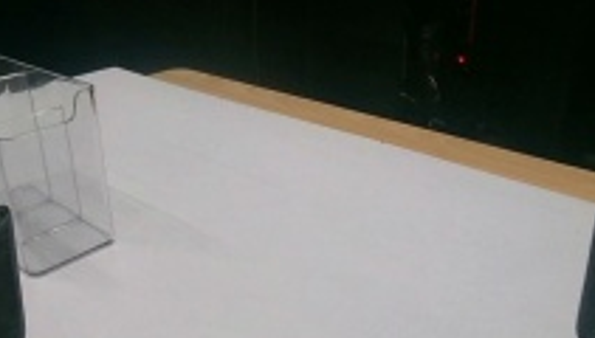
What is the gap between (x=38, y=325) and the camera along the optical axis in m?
0.303

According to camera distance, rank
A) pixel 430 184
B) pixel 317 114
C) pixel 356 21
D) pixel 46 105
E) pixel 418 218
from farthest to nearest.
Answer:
1. pixel 356 21
2. pixel 317 114
3. pixel 430 184
4. pixel 418 218
5. pixel 46 105

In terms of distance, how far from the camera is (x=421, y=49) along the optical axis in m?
2.002

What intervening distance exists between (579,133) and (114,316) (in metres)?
1.907

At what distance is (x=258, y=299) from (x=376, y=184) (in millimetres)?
162

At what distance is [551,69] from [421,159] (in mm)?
1387

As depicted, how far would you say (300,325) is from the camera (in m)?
0.309

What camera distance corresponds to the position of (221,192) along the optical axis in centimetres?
44.5

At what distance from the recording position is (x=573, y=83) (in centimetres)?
175.4

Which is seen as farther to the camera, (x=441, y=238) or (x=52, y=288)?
(x=441, y=238)

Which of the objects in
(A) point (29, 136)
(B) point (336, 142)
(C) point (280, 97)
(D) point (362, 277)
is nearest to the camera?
(A) point (29, 136)

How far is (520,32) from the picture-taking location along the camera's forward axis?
1.783 m

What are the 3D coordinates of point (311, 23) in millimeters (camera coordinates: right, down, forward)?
(34, -387, 1663)

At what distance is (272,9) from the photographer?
1.641m

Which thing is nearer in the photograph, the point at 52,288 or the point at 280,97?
the point at 52,288

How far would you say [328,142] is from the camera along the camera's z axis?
0.532 meters

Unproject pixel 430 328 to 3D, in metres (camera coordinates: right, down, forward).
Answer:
(0.065, 0.079, 0.308)

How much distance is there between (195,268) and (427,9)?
180.6cm

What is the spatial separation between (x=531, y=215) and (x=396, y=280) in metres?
0.125

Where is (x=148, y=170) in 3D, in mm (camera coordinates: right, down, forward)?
(-119, 1, 478)

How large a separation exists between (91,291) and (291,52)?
1.393 metres

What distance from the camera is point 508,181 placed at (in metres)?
0.464

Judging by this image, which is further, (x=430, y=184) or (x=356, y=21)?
(x=356, y=21)
